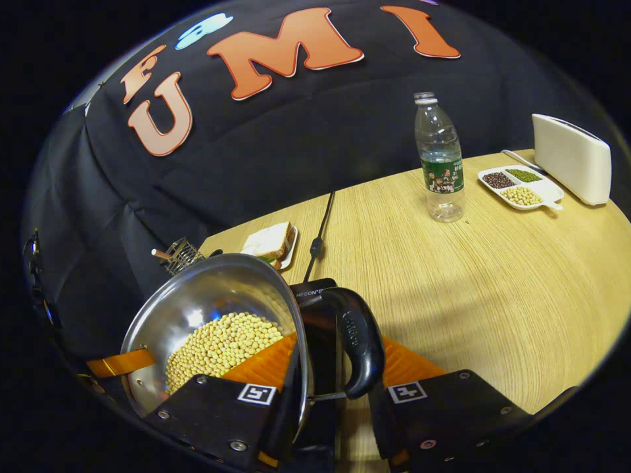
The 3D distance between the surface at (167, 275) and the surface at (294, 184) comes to 26.1 inches.
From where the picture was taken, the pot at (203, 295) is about 8.3 inches away.
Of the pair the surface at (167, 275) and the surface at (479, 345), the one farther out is the surface at (167, 275).
